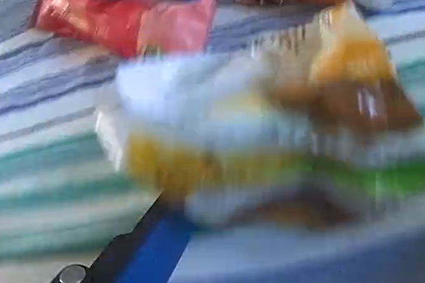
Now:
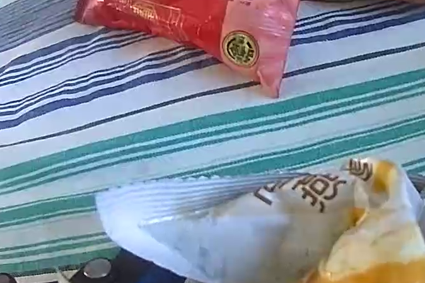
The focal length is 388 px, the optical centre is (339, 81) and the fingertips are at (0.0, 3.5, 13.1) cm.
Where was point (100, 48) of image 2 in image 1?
[49, 55]
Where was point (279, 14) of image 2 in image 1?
[189, 23]
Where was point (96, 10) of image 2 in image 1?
[45, 18]
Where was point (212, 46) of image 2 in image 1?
[131, 55]
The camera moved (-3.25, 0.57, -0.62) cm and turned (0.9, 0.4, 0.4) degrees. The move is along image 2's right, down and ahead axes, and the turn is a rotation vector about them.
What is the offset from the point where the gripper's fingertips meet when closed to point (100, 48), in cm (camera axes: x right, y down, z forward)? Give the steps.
In image 1: (49, 55)
Lens distortion: too large to triangulate
Estimated depth: about 16.1 cm
Right of the camera: about -11.5 cm
Down from the camera: about -1.6 cm
Offset = (right, down, depth) - fingertips = (-11.5, -1.6, 16.1) - (0.0, 3.5, 13.1) = (-11.5, -5.1, 3.0) cm
Between the fingers? no
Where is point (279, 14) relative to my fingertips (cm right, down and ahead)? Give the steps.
In image 1: (189, 23)
Lens distortion: too large to triangulate
Estimated depth: about 13.7 cm
Right of the camera = (x - centre x) * depth / focal length = (279 - 339) * 13.7 / 388 = -2.1 cm
Down from the camera = (y - centre y) * depth / focal length = (14 - 81) * 13.7 / 388 = -2.4 cm
Offset = (right, down, depth) - fingertips = (-2.1, -2.4, 13.7) - (0.0, 3.5, 13.1) = (-2.1, -5.9, 0.6) cm
Between the fingers? no
